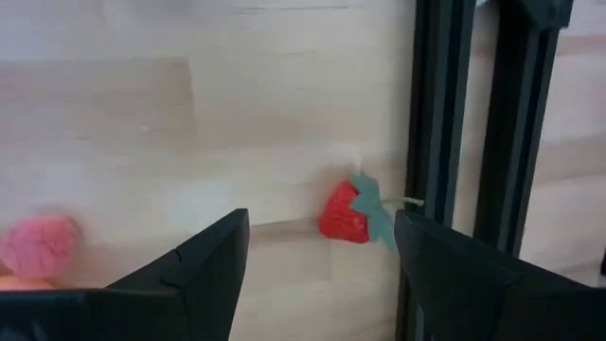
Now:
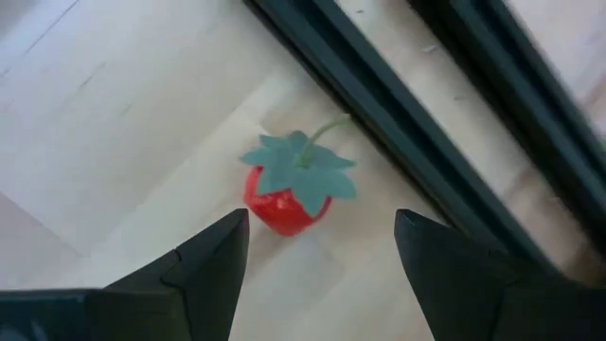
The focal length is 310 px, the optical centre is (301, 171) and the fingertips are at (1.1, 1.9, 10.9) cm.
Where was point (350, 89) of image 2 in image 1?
[429, 182]
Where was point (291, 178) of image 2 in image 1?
[370, 211]
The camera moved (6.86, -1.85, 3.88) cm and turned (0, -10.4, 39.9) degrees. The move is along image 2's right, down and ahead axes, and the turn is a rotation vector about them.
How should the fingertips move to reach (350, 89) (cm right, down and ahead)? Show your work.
In image 1: (429, 182)
Lens distortion: small
Corrected for the turn = (429, 182) rotated by (0, 10.4, -39.9) degrees = (470, 70)
Parallax in x = 470 - 350 = 120 px
Pixels from centre = 470 - 301 = 169 px
Depth = (focal length · move right - pixels from centre · move ahead) / parallax = (310 · 6.86 - 169 · 3.88) / 120 = (2126.6 - 655.72) / 120 = 1470.88 / 120 = 12.3 cm
Right of the camera = (x - centre x) · depth / focal length = (350 - 301) · 12.3 / 310 = 1.9 cm
Down from the camera = (y - centre y) · depth / focal length = (89 - 171) · 12.3 / 310 = -3.3 cm
Offset = (right, down, depth) - fingertips = (1.9, -3.3, 12.3) - (1.1, 1.9, 10.9) = (0.8, -5.2, 1.4) cm
Between the fingers? no
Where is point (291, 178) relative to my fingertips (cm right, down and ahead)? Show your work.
In image 1: (370, 211)
Lens distortion: small
Corrected for the turn = (370, 211) rotated by (0, 10.4, -39.9) degrees = (438, 137)
Parallax in x = 438 - 291 = 147 px
Pixels from centre = 438 - 301 = 137 px
Depth = (focal length · move right - pixels from centre · move ahead) / parallax = (310 · 6.86 - 137 · 3.88) / 147 = (2126.6 - 531.56) / 147 = 1595.04 / 147 = 10.9 cm
Right of the camera = (x - centre x) · depth / focal length = (291 - 301) · 10.9 / 310 = -0.4 cm
Down from the camera = (y - centre y) · depth / focal length = (178 - 171) · 10.9 / 310 = 0.2 cm
Offset = (right, down, depth) - fingertips = (-0.4, 0.2, 10.9) - (1.1, 1.9, 10.9) = (-1.5, -1.7, 0.0) cm
Between the fingers? maybe
